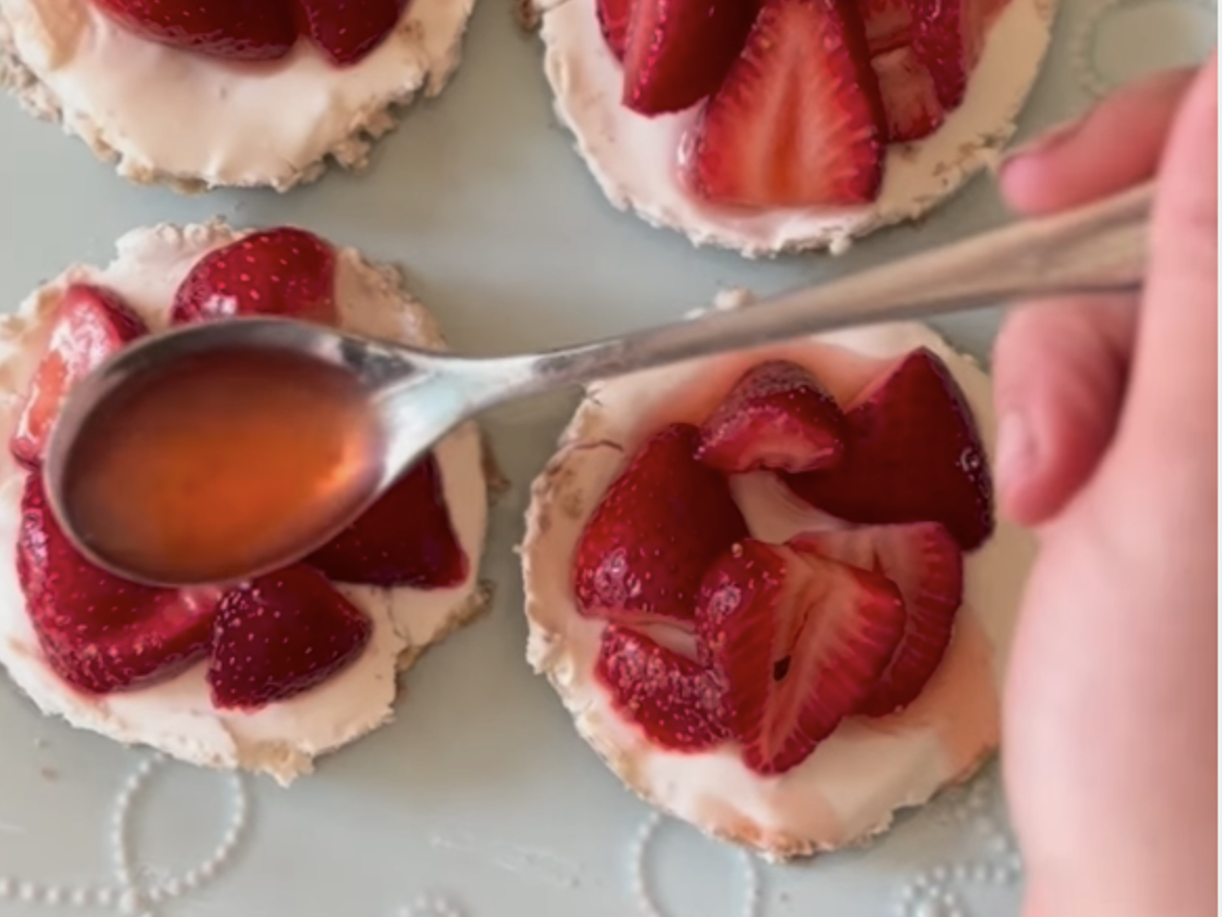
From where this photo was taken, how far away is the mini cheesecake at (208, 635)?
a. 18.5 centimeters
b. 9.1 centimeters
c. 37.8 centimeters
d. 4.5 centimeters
c
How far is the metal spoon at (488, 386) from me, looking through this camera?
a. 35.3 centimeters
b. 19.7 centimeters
a
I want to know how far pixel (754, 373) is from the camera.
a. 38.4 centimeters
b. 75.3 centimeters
a
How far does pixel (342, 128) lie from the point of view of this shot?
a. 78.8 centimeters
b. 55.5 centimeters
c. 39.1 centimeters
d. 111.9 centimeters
c
